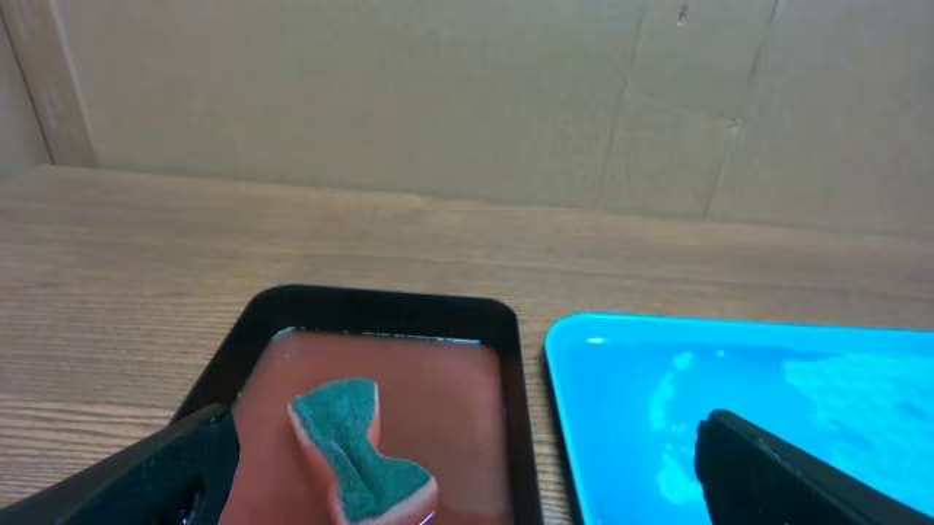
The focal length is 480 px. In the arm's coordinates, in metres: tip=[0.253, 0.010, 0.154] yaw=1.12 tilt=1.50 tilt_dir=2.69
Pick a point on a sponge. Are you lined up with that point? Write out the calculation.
Sponge: pixel (381, 489)
Where the gripper would land if lowered vertically: below the picture
Gap right in the picture ≈ -0.029 m
Gap up in the picture ≈ 0.075 m
Picture right, in the arm's axes = (cos(yaw), sin(yaw)) = (cos(1.12), sin(1.12)) = (0.436, 0.900)
Picture up, in the arm's axes = (-sin(yaw), cos(yaw)) = (-0.900, 0.436)
Move = gap right × picture right + gap up × picture up = -0.029 × (0.436, 0.900) + 0.075 × (-0.900, 0.436) = (-0.080, 0.007) m
New position = tip + move = (0.253, 0.010) + (-0.080, 0.007) = (0.173, 0.017) m
Distance to move = √((-0.080)² + 0.007²) = 0.080 m
Lined up (within 0.02 m)? 0.080 ≥ 0.02, so no
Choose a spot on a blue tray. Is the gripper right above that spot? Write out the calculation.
Blue tray: pixel (832, 385)
Where the gripper would land if lowered vertically: below the picture
Gap right in the picture ≈ 0.292 m
Gap up in the picture ≈ 0.198 m
Picture right, in the arm's axes = (cos(yaw), sin(yaw)) = (cos(1.12), sin(1.12)) = (0.436, 0.900)
Picture up, in the arm's axes = (-sin(yaw), cos(yaw)) = (-0.900, 0.436)
Move = gap right × picture right + gap up × picture up = 0.292 × (0.436, 0.900) + 0.198 × (-0.900, 0.436) = (-0.051, 0.349) m
New position = tip + move = (0.253, 0.010) + (-0.051, 0.349) = (0.202, 0.359) m
Distance to move = √((-0.051)² + 0.349²) = 0.353 m
Lined up (within 0.02 m)? 0.353 ≥ 0.02, so no
